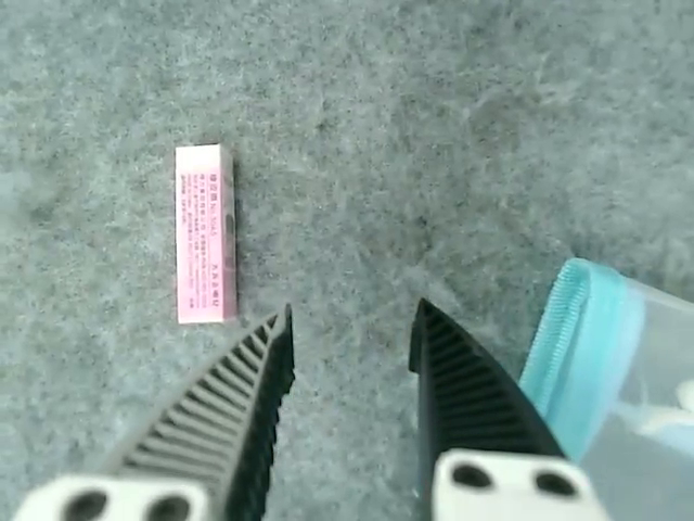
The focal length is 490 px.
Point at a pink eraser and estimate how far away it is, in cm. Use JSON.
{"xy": [204, 234], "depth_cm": 16.6}
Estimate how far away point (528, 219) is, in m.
0.16
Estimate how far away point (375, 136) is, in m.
0.17
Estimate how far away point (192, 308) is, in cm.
16.6
